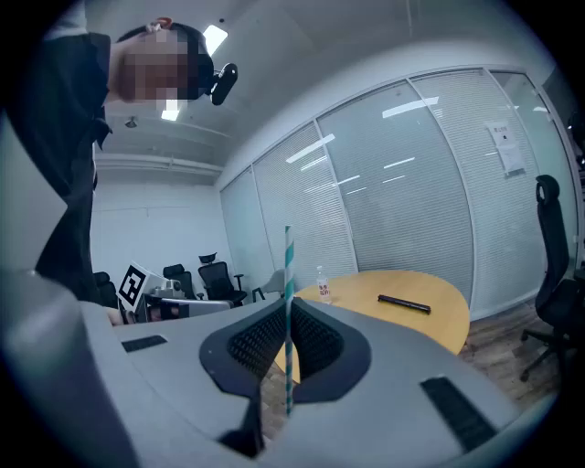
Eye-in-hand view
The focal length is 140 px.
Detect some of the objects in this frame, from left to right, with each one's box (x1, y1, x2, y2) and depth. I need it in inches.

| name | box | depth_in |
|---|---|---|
| black office chair | [163, 264, 204, 300] | 70.5 |
| black office chair | [198, 261, 247, 306] | 83.7 |
| gray chair | [251, 269, 284, 303] | 65.5 |
| clear plastic bottle | [317, 266, 332, 303] | 28.8 |

